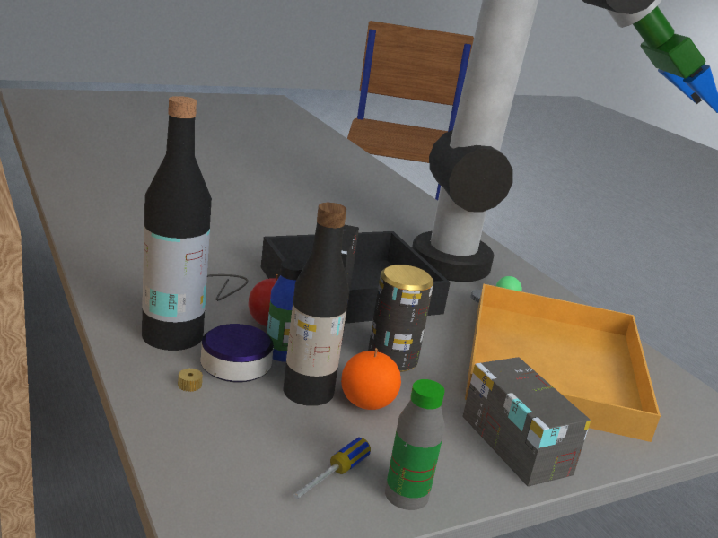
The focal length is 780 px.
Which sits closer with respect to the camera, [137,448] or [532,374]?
[137,448]

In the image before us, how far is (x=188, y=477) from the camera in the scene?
2.483 feet

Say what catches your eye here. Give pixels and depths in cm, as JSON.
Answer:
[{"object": "gear", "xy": [189, 379], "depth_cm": 88.1}, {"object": "bottle", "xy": [176, 239], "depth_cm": 89.5}]

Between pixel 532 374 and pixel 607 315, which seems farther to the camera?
pixel 607 315

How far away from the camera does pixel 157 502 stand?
0.721 metres

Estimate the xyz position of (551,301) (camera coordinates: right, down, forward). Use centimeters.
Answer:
(28.5, 4.8, 115.7)

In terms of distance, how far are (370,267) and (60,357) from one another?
4.240 ft

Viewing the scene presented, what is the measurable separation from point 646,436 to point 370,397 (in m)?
0.332

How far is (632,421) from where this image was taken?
2.996 feet

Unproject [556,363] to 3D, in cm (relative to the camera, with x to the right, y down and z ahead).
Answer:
(26.5, 12.7, 105.1)

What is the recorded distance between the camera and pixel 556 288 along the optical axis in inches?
50.56

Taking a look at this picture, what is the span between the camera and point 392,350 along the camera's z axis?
3.163 feet

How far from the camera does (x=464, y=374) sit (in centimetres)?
100.0

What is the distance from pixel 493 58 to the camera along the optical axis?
113.5 centimetres

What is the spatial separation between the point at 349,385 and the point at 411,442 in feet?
0.536

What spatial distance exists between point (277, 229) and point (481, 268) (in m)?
0.357

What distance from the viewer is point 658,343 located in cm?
276.7

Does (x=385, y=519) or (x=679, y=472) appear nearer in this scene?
(x=385, y=519)
